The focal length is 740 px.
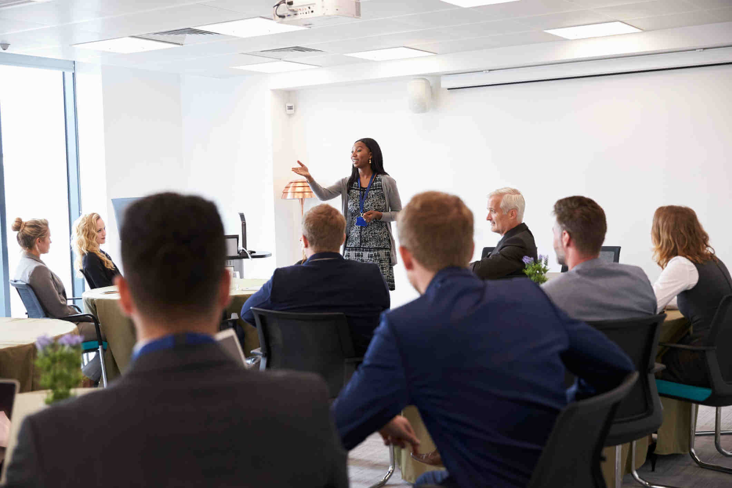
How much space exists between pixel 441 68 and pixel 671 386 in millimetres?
5531

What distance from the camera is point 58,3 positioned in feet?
17.2

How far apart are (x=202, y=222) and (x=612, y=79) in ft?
23.9

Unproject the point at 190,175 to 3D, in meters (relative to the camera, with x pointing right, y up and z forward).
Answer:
(-2.34, 0.91, 9.82)

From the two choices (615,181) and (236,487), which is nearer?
(236,487)

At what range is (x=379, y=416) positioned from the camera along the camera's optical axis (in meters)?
1.56

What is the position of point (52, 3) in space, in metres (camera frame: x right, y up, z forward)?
(-2.23, 1.71, 5.23)

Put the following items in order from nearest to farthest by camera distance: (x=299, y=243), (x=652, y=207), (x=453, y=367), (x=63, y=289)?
(x=453, y=367), (x=63, y=289), (x=652, y=207), (x=299, y=243)

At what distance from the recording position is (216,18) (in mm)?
5910

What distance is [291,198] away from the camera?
344 inches

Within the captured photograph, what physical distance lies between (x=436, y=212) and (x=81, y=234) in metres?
4.43

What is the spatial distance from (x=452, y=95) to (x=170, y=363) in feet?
25.7

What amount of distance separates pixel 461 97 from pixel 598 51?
1.69m

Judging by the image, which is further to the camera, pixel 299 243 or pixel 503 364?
pixel 299 243

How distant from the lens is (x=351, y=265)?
3.22m

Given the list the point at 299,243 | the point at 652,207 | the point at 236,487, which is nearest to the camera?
the point at 236,487

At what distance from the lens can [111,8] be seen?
5445 mm

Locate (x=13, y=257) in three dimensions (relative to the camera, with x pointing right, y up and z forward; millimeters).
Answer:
(-3859, -153, 8062)

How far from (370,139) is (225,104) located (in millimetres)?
4292

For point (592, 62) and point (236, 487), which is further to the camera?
point (592, 62)

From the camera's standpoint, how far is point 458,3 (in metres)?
5.67

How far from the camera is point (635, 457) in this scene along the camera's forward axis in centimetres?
366

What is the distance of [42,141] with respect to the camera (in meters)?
8.51
